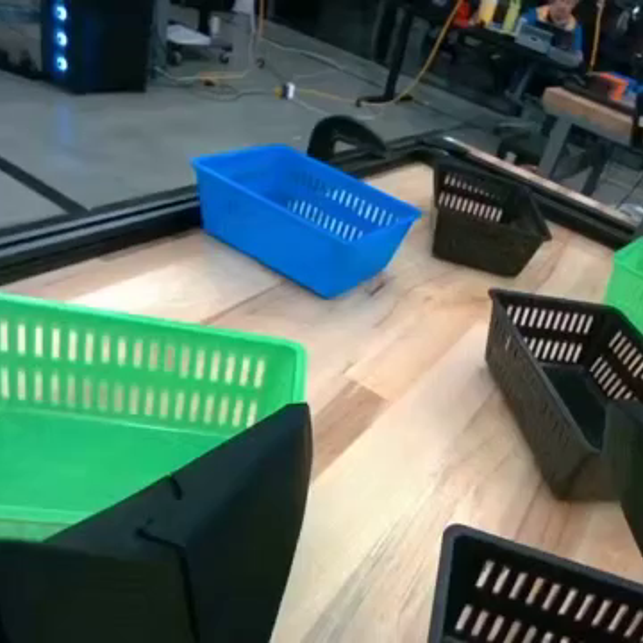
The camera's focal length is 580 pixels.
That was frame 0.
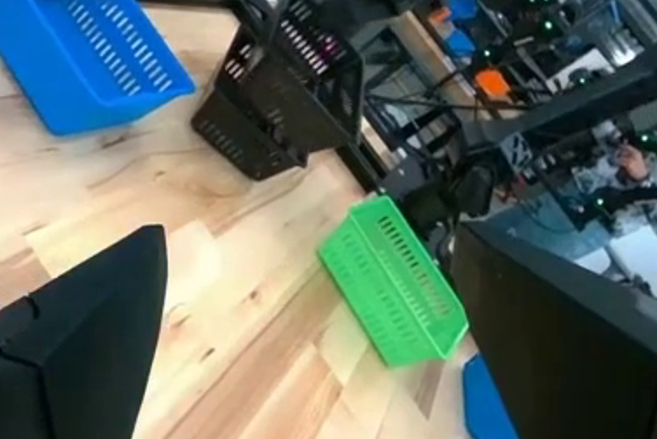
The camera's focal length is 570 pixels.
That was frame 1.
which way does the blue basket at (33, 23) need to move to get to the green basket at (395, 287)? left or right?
right
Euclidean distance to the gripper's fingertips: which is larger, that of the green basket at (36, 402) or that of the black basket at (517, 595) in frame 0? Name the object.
green basket
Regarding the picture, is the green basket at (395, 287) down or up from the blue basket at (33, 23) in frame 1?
down
